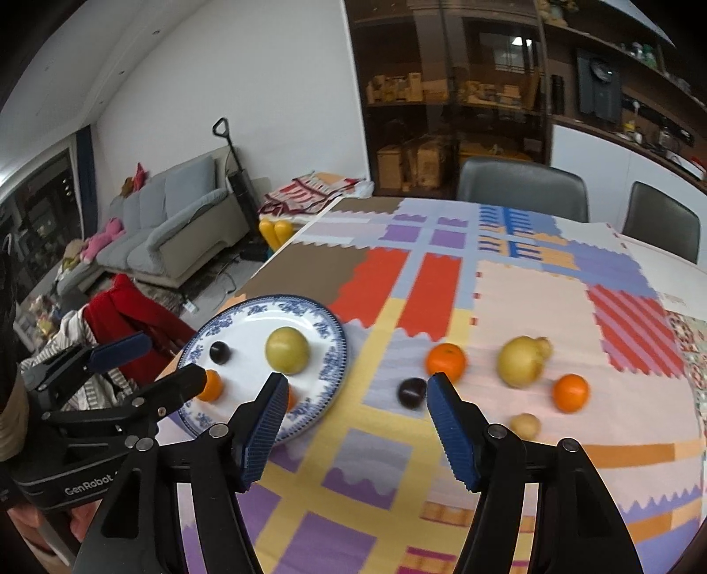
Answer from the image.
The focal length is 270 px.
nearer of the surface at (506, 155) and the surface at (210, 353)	the surface at (210, 353)
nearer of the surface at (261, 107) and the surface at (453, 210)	the surface at (453, 210)
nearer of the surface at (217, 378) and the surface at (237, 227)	the surface at (217, 378)
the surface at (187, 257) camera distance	1.602 m
